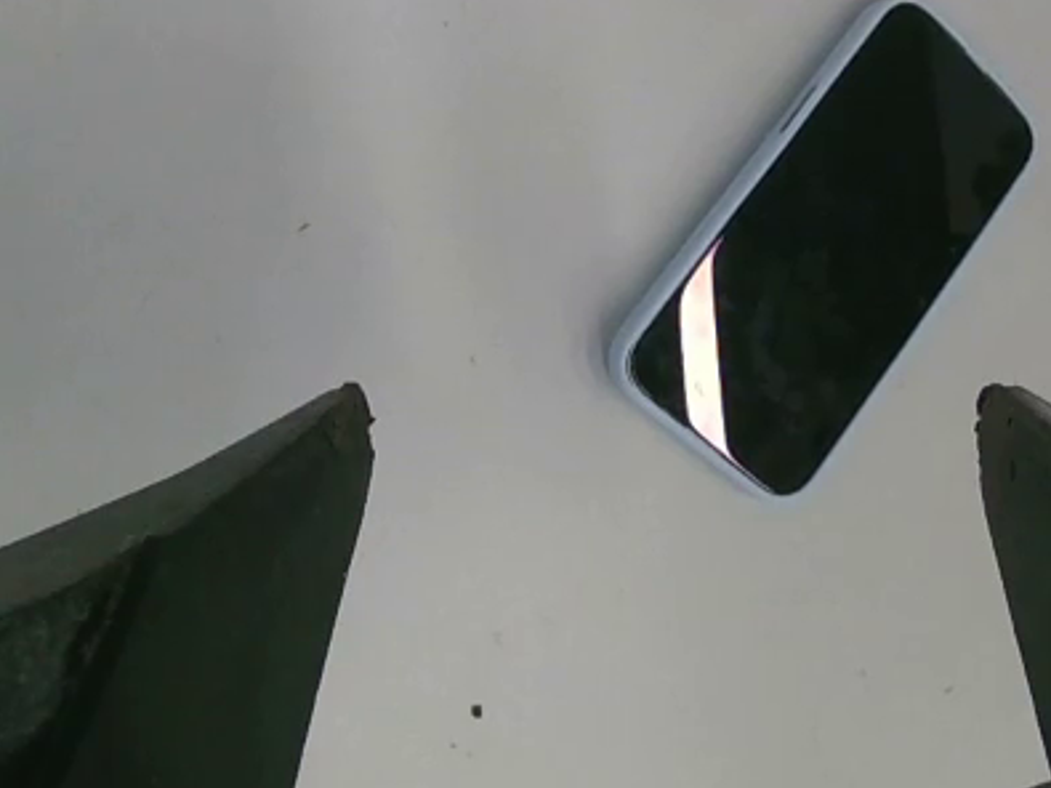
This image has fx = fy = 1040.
Operator: Find the distance between the phone at (783,312) and the camera.
[A] 194 millimeters [B] 303 millimeters
Robot: [B] 303 millimeters
Operator: What would a ruler say the phone at (783,312) is, lengthwise?
[A] 85 millimeters [B] 147 millimeters [C] 49 millimeters
Robot: [B] 147 millimeters
